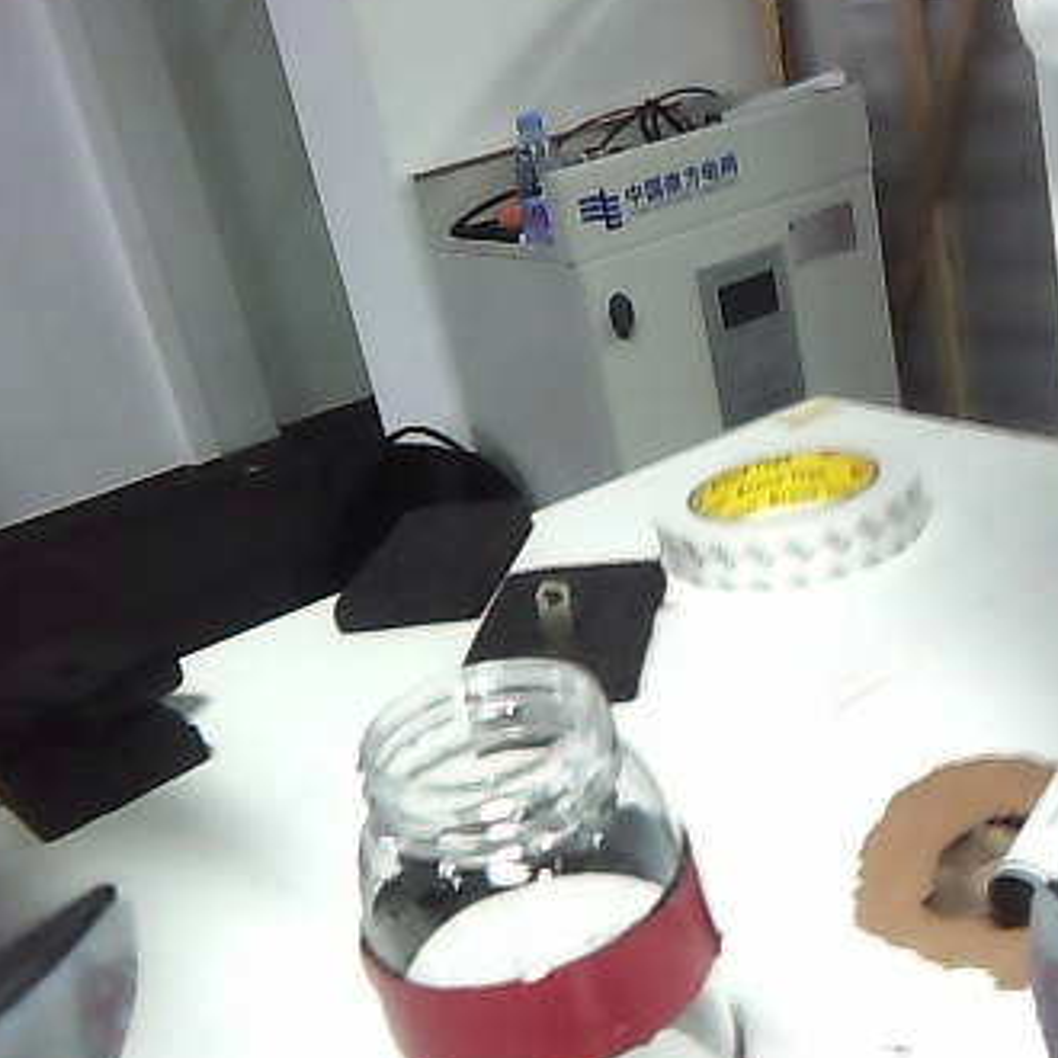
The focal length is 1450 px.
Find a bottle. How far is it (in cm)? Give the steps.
Location: (537, 918)
Opposite edges: (404, 1053), (715, 951)
Size in pixels = sqrt((715 - 404)^2 + (1053 - 951)^2) = 327 px
Real size: about 5.8 cm
Depth = focal length * real size / size in pixels = 1450 * 5.8 / 327 = 25.7 cm
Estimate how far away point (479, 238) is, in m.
1.986
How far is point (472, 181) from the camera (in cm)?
210.9
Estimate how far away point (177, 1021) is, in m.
0.417
